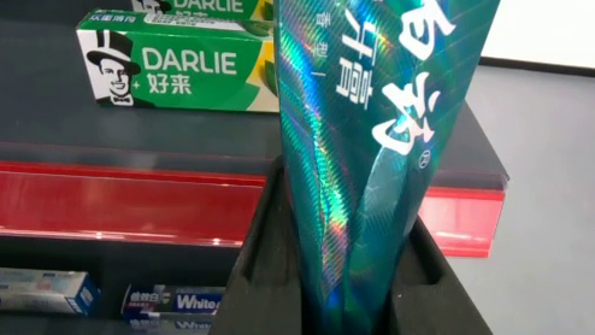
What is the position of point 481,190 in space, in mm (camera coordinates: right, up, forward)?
(106, -14, 224)

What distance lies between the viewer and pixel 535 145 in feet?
5.824

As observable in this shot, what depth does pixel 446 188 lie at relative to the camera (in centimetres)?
22.5

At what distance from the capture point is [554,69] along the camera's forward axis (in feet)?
7.412

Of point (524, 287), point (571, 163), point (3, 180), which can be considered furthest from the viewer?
point (571, 163)

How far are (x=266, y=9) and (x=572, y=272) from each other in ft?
5.016

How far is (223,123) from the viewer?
246 mm

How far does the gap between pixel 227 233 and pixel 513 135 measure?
1908 mm

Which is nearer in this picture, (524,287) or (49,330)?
(49,330)

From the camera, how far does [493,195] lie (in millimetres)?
225

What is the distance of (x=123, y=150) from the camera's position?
220 mm

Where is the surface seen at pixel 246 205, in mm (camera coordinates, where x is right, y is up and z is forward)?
(-28, -21, 219)

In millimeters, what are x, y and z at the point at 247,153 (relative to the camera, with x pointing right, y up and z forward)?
(-29, 8, 227)

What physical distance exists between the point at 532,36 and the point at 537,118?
0.593 m

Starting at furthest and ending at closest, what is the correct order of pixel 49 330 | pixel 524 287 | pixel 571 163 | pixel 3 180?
pixel 571 163
pixel 524 287
pixel 49 330
pixel 3 180

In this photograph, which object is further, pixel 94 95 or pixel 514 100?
pixel 514 100

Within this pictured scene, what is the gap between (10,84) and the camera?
264 millimetres

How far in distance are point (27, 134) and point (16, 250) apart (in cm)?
54.0

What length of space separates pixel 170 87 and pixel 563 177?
6.102ft

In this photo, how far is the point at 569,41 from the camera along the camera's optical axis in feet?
7.171

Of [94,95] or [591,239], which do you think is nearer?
[94,95]

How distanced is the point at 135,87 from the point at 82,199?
0.074m

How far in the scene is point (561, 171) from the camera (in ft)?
5.510
